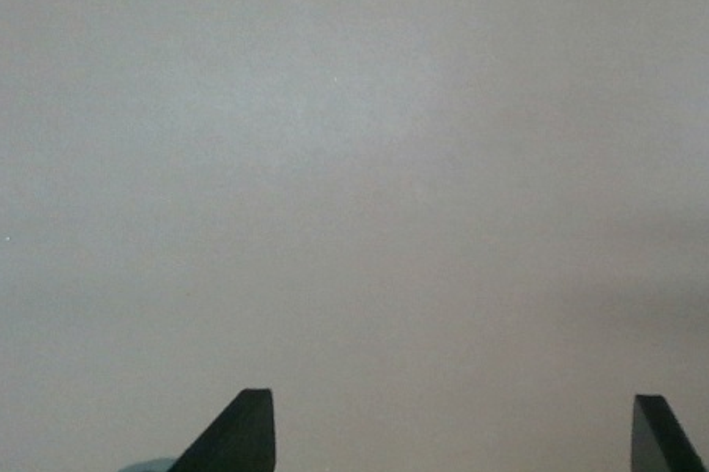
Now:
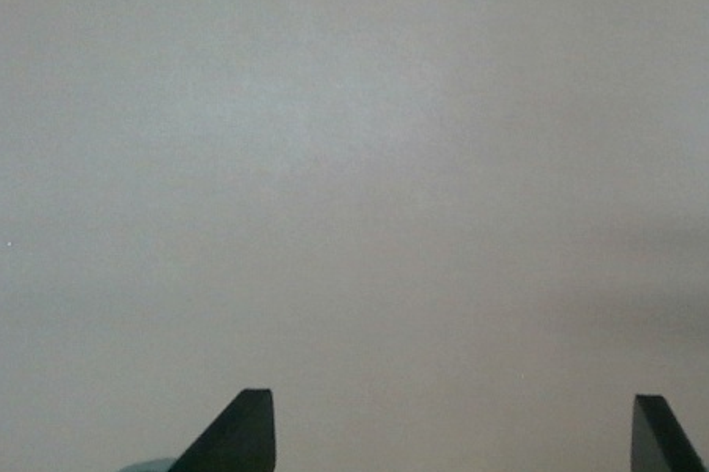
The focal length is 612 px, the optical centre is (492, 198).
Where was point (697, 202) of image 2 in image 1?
[696, 194]
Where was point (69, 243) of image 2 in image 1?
[68, 237]
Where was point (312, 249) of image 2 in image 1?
[310, 242]
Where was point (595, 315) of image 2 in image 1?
[594, 307]
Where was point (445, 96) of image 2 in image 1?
[443, 89]
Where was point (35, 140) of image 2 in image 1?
[32, 134]
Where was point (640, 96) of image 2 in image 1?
[639, 88]
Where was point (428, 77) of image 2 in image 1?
[426, 70]
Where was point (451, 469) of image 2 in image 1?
[451, 462]
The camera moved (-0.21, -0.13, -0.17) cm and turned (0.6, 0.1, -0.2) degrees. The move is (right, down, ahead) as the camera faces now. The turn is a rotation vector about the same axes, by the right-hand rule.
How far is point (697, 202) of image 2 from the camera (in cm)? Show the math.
Same point in image 1: (696, 194)
Lens distortion: small
Corrected for the turn = (696, 194) rotated by (-0.6, -0.1, 0.2) degrees = (695, 201)
Shift in x = 695 - 697 = -2 px, too small to triangulate
Depth by eye ≈ 60.8 cm
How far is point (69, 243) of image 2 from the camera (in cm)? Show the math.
Same point in image 1: (68, 237)
Lens distortion: small
Corrected for the turn = (68, 237) rotated by (-0.6, -0.1, 0.2) degrees = (66, 242)
Shift in x = 66 - 69 = -3 px, too small to triangulate
Depth by eye ≈ 62.9 cm
